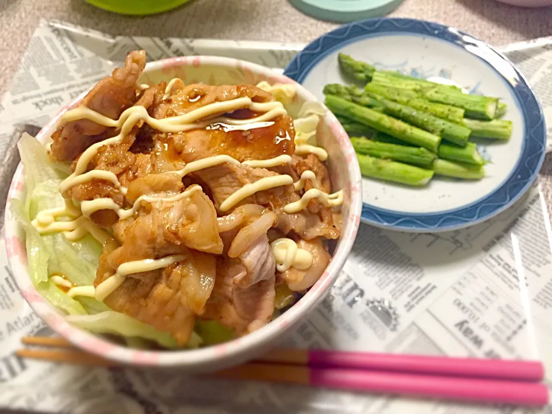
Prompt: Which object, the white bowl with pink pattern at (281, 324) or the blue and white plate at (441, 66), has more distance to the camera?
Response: The blue and white plate

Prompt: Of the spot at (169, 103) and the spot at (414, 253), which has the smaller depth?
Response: The spot at (169, 103)

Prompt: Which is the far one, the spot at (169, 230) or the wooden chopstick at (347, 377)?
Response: The wooden chopstick at (347, 377)

